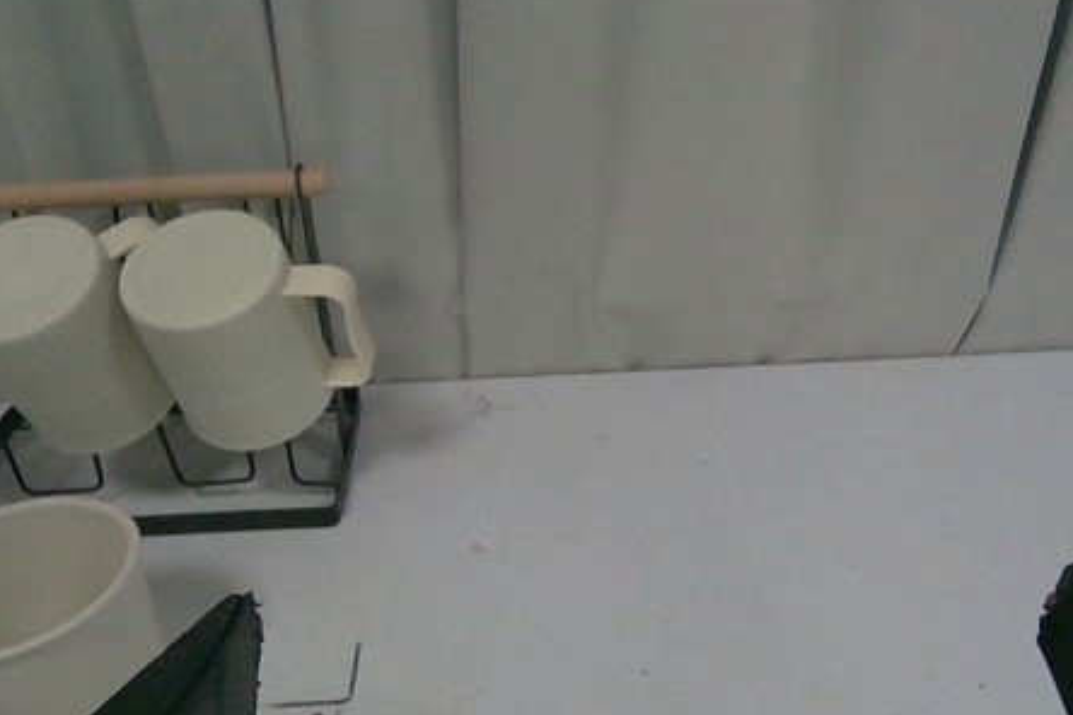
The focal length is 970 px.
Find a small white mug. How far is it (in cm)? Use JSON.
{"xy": [27, 298], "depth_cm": 41.5}
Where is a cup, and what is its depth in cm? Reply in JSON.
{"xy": [15, 619], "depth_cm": 40.9}
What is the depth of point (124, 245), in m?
0.441
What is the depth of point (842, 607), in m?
0.456
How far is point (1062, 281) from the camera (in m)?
0.612
